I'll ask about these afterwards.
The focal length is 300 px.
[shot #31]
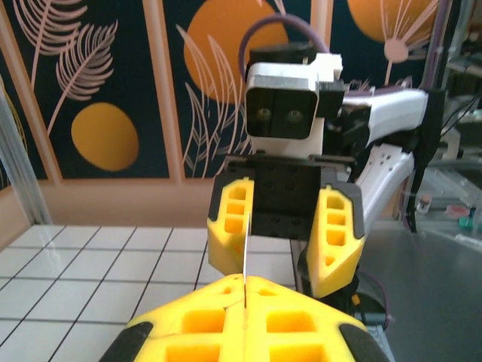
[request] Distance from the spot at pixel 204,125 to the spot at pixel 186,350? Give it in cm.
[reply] approx. 70.0 cm
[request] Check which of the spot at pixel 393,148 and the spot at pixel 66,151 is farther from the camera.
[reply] the spot at pixel 66,151
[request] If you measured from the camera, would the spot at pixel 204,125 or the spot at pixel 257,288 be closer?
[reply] the spot at pixel 257,288
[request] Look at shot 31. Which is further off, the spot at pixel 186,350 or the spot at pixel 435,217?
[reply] the spot at pixel 435,217
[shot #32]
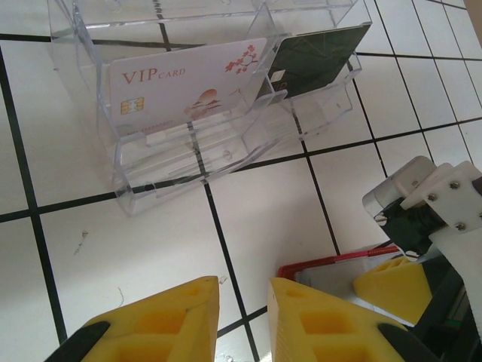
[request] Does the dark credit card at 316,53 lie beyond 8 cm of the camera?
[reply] yes
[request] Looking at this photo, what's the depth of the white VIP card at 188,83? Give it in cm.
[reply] approx. 15.0 cm
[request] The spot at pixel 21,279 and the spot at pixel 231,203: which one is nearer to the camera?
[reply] the spot at pixel 21,279
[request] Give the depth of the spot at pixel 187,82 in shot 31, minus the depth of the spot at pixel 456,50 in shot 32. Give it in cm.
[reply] 21.9 cm
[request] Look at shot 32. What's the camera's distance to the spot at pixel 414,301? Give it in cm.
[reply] approx. 19.5 cm
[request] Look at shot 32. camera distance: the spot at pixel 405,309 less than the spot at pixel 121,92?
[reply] no
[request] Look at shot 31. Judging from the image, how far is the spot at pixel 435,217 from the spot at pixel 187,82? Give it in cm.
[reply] approx. 70.7 cm
